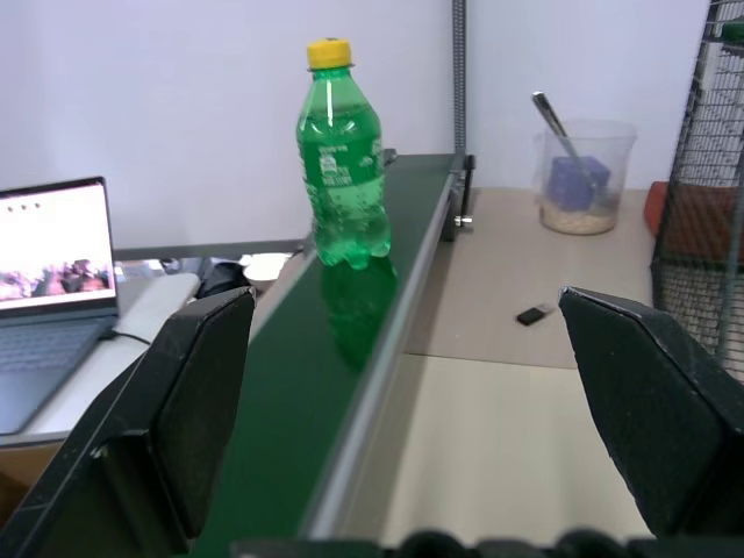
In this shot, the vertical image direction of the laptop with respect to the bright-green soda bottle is down.
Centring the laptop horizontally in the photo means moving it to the right.
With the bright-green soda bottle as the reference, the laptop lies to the left in the picture.
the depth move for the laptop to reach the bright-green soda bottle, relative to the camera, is closer
